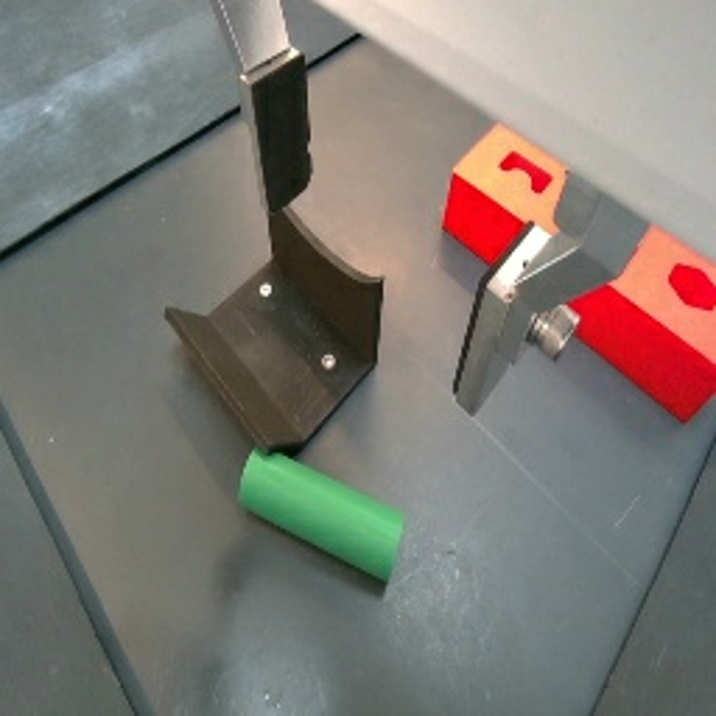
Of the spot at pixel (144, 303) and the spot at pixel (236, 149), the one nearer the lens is the spot at pixel (144, 303).
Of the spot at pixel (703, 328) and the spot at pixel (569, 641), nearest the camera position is the spot at pixel (569, 641).
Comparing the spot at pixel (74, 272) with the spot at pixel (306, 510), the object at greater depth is the spot at pixel (74, 272).
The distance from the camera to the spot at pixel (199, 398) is 32.6 centimeters.
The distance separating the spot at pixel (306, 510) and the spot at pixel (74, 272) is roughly 27.7 centimeters.
